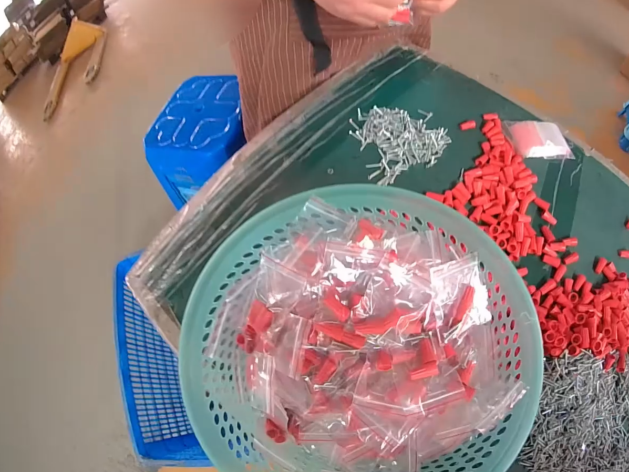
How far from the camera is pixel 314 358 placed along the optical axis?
0.244 meters

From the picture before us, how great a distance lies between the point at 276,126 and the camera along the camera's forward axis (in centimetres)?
43.4

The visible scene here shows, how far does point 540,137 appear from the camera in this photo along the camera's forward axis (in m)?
0.363

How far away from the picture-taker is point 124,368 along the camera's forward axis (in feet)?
2.411

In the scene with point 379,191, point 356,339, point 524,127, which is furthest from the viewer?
point 524,127

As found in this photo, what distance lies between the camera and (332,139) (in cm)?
40.8

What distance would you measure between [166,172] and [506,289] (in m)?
0.808

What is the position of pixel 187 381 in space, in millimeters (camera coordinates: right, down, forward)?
(-99, 105, 211)

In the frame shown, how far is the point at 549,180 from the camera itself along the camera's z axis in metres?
0.354

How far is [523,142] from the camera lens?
36.8 cm

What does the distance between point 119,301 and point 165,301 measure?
612 mm

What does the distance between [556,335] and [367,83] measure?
427 millimetres

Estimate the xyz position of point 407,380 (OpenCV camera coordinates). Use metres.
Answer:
(0.067, 0.111, 0.221)

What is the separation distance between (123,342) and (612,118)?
3.777m

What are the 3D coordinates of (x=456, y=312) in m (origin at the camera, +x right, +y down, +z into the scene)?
(0.112, 0.062, 0.236)

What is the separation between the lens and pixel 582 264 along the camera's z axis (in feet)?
0.980

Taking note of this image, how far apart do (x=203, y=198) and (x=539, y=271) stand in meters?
0.420

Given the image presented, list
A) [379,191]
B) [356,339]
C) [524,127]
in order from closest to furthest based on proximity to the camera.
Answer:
[356,339], [379,191], [524,127]

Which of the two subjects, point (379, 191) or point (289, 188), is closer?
point (379, 191)

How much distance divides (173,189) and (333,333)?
2.469 ft

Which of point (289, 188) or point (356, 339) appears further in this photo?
point (289, 188)

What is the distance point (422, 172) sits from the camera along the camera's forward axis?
14.77 inches
